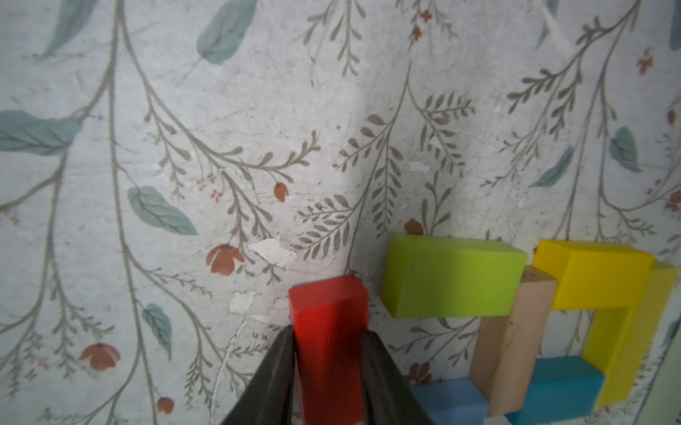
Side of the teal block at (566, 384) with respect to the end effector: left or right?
My answer: right.
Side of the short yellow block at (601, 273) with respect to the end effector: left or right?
My answer: right.
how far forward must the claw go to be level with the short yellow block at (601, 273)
About 3.2 centimetres along the axis.
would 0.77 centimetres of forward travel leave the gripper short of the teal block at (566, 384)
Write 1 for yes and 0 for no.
1
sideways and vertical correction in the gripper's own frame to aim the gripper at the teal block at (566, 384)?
The gripper should go 13.5 centimetres right and 5.7 centimetres down.
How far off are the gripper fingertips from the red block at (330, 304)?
Distance is 2.1 centimetres.
